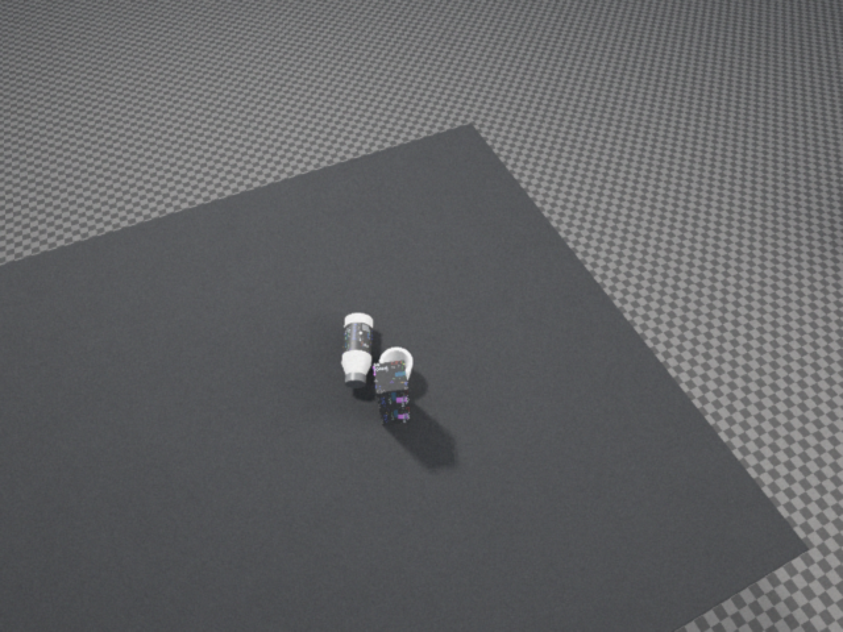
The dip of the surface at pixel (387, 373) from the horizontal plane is 0°.
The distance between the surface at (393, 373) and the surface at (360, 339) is 131 mm.
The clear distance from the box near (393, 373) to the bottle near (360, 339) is 25 mm.
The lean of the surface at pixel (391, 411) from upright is 0°.
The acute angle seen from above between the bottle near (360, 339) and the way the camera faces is 1°.
